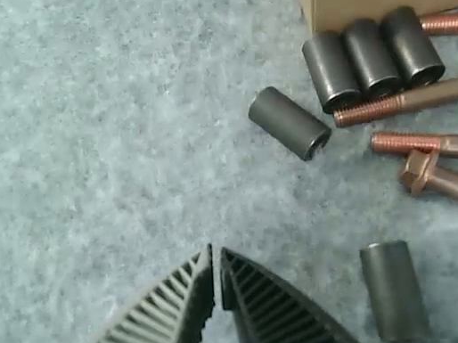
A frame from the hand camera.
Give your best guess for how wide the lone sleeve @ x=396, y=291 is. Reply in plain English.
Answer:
roughly 0.7 in
